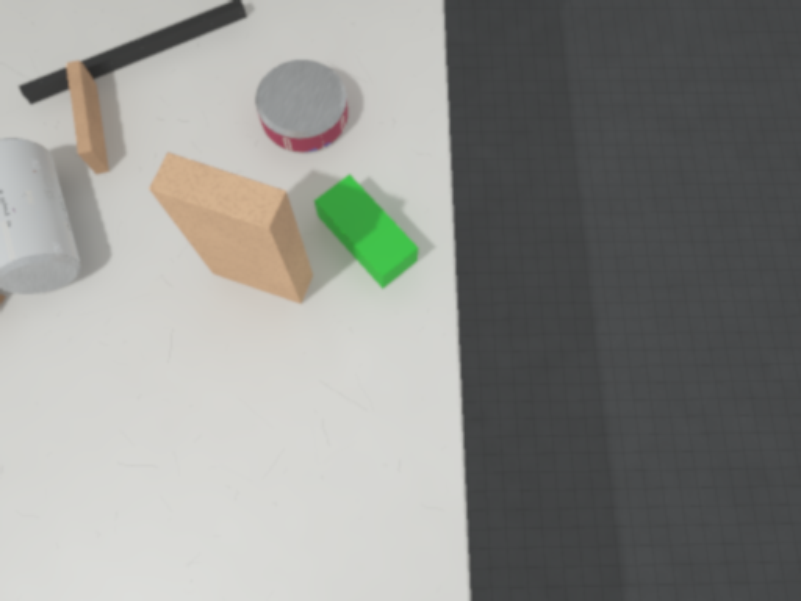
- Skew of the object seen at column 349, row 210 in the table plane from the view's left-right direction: 49 deg
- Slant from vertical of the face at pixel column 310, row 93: 90 deg
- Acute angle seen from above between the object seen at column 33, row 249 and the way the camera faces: 25 deg
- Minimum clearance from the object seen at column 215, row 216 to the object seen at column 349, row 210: 4 centimeters
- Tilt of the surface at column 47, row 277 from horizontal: 90 deg
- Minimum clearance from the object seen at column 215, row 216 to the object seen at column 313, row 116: 11 centimeters
